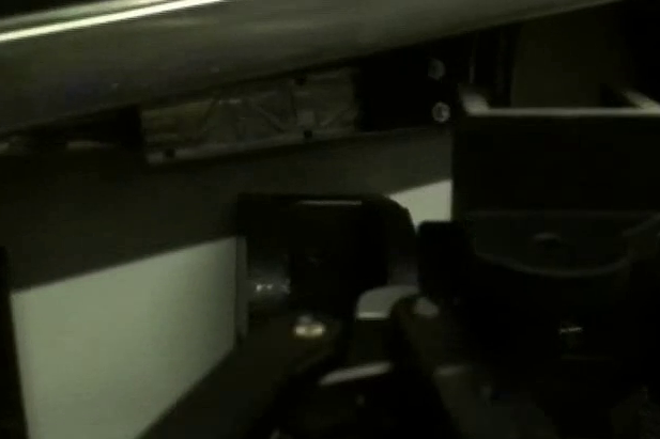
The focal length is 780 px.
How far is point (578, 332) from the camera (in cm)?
13.6
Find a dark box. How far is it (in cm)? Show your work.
Location: (563, 172)
Opposite edges: (560, 107), (562, 211)
Apparent span = sqrt((562 - 560)^2 + (211 - 107)^2) = 104 px
Real span: about 2.0 cm
Depth = focal length * real span / apparent span = 780 * 2.0 / 104 = 15.0 cm
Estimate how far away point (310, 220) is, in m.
0.218
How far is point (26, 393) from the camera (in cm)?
21.8
